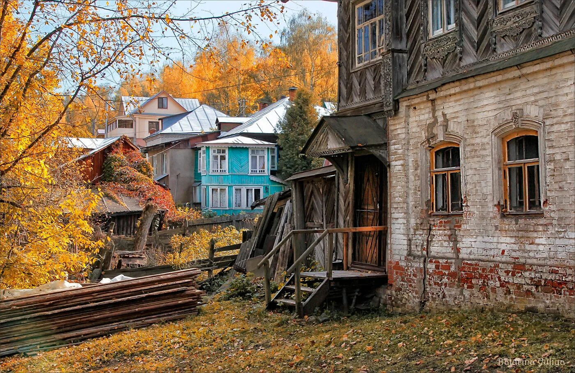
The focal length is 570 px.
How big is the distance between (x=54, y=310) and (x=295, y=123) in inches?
1169

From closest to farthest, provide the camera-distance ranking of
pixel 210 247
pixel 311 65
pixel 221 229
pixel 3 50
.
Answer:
pixel 3 50 < pixel 210 247 < pixel 221 229 < pixel 311 65

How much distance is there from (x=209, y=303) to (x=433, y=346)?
23.6ft

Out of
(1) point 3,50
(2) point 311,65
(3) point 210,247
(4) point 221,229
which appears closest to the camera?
(1) point 3,50

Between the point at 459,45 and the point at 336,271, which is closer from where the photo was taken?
the point at 459,45

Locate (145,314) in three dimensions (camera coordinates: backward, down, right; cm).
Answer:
(-1215, 271, -302)

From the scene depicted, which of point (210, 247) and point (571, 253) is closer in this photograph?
point (571, 253)

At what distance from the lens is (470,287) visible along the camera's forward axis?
9.80 metres

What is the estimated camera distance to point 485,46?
9.71 meters

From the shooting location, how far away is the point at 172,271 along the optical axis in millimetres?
16531

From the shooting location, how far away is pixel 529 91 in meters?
8.79

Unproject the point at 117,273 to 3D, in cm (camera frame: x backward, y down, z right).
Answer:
(-1684, 255, -499)

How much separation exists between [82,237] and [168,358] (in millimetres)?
3458

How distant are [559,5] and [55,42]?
7.89 m

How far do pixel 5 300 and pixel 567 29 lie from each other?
10.8m

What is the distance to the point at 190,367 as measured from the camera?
28.8 feet

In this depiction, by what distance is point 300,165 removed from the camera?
3972cm

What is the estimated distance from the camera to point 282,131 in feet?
133

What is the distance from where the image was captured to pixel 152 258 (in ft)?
69.2

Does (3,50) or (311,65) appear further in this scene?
(311,65)

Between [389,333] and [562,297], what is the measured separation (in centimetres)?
263

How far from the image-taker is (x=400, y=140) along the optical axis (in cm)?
1149

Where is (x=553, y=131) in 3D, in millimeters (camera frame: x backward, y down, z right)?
(-8383, -805, 3889)
